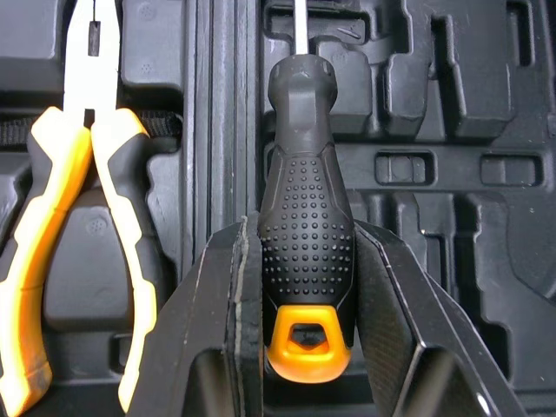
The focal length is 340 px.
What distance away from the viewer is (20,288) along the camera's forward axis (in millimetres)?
108

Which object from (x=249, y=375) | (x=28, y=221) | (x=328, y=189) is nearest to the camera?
(x=249, y=375)

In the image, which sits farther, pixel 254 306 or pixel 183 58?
pixel 183 58

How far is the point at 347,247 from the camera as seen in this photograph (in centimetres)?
7.9

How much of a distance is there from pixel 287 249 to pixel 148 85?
80 mm

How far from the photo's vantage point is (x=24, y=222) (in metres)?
0.110

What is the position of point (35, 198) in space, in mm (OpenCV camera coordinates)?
(-80, -3, 111)

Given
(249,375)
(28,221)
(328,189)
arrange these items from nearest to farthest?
(249,375)
(328,189)
(28,221)

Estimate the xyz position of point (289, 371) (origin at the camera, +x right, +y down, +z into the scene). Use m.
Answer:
(0.003, 0.036, 0.075)

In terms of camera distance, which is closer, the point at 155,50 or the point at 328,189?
the point at 328,189

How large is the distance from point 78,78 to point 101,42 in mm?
15

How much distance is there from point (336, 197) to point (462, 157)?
7.7 cm

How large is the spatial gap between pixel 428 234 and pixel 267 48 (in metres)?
0.090

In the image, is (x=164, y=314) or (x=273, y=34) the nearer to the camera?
(x=164, y=314)

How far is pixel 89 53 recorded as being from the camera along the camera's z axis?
4.69 inches

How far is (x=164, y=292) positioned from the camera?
0.366 ft

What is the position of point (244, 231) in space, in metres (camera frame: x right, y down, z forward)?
(-0.008, 0.006, 0.080)

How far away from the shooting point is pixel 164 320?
2.34 inches

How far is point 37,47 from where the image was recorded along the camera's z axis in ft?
0.377

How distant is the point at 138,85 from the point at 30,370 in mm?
101

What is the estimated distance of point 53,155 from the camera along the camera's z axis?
11.3 cm

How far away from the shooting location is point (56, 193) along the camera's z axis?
0.112 meters

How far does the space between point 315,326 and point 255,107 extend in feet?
0.241
